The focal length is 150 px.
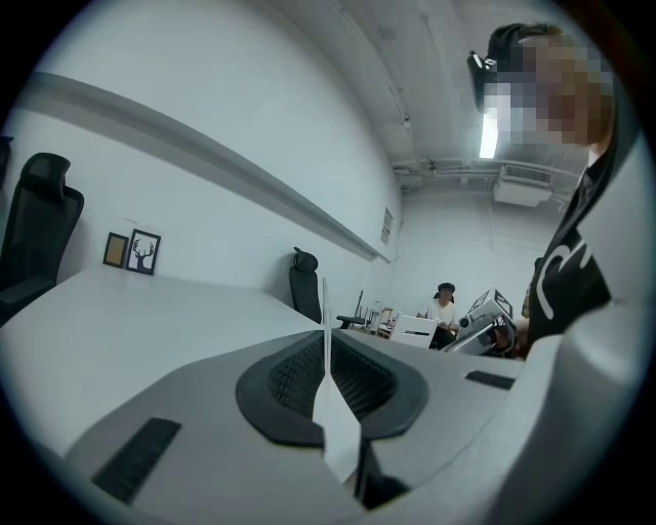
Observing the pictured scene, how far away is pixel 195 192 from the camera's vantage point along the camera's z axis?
25.21 inches

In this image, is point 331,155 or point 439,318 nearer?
point 331,155

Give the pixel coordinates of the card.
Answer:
(325, 353)

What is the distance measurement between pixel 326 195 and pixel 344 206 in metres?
0.278

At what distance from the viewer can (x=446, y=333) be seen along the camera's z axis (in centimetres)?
159.4

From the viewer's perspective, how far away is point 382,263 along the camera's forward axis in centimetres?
261.1

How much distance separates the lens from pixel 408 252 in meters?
2.703

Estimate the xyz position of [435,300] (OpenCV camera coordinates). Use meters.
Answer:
(1.597, 0.610, 1.984)

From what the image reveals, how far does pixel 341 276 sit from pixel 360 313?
865mm

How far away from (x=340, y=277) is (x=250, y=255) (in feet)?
3.588

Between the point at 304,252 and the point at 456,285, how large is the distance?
2.511 metres

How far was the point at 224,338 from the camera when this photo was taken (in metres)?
0.359

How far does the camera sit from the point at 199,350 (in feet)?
0.885

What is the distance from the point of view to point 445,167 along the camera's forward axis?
201.1cm

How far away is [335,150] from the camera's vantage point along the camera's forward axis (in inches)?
48.29

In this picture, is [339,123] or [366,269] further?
[366,269]

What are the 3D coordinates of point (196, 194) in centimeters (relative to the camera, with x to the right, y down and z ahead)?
(-70.5, -35.4, 64.7)

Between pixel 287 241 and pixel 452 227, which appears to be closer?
pixel 287 241
